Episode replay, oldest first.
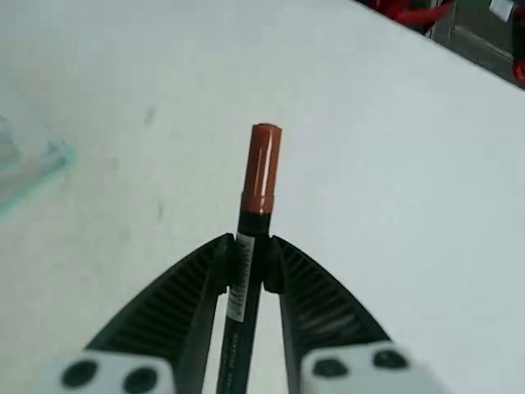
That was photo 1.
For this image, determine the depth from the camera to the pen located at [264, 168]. 0.129 m
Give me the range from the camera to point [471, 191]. 0.399 m
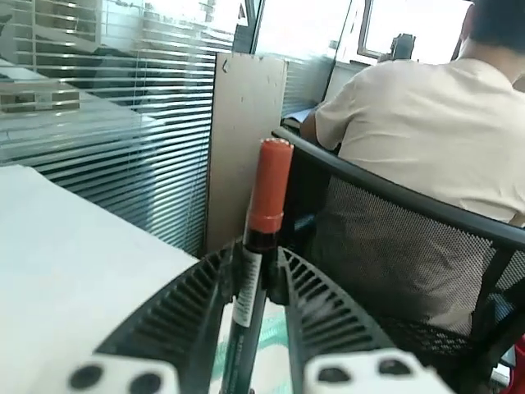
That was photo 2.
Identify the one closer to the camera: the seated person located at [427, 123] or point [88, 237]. Point [88, 237]
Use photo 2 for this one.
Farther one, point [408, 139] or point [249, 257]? Point [408, 139]
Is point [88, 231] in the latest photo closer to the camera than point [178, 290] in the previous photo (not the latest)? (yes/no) No
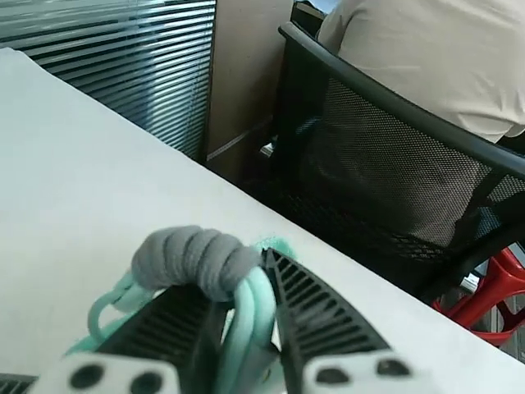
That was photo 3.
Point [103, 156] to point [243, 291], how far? 0.472 m
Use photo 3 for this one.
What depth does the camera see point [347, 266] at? 0.490 m
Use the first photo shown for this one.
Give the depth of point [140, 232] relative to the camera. 0.298 m
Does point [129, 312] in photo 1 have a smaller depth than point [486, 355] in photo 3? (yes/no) Yes
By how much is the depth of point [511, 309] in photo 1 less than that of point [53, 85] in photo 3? 0.218 m
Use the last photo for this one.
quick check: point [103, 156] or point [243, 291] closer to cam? Point [243, 291]
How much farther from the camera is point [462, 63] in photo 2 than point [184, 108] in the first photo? 0.320 m
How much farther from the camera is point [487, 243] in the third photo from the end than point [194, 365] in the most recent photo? 0.308 m
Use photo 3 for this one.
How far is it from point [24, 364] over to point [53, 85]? 0.459 m
